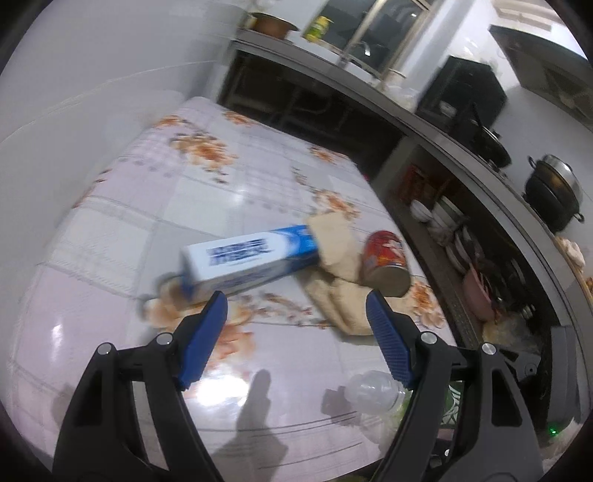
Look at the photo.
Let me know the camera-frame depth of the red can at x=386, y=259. Approximately 0.262 m
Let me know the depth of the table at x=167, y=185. Approximately 0.254 m
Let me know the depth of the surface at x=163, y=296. Approximately 0.165 m
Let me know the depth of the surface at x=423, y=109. Approximately 1.208 m
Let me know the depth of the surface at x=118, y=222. Approximately 0.178 m
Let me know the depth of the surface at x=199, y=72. Approximately 0.544 m
